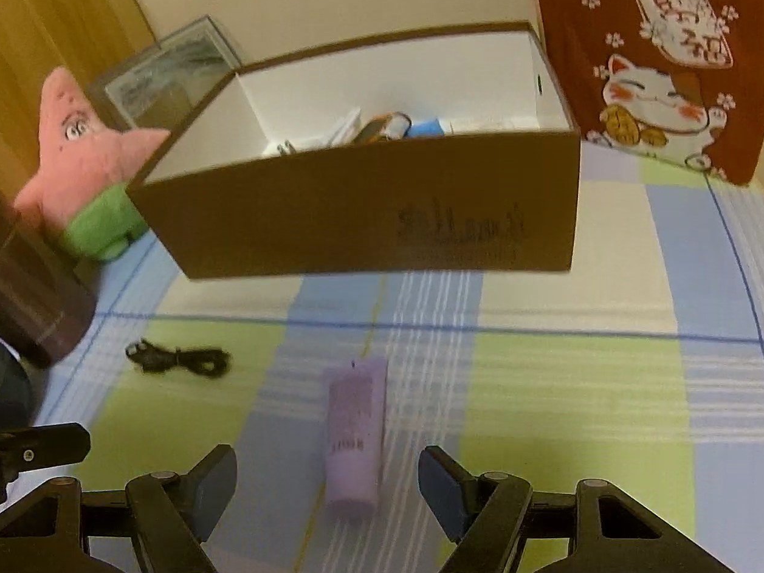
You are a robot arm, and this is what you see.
For a two-finger grasp, how wide is the lavender tube located at 357,387 in cm? Tell me briefly.

Just about 3.2 cm.

So how far away from us is the lavender tube located at 357,387 in this picture in cm? Answer in a sentence.

I'd say 28.6 cm.

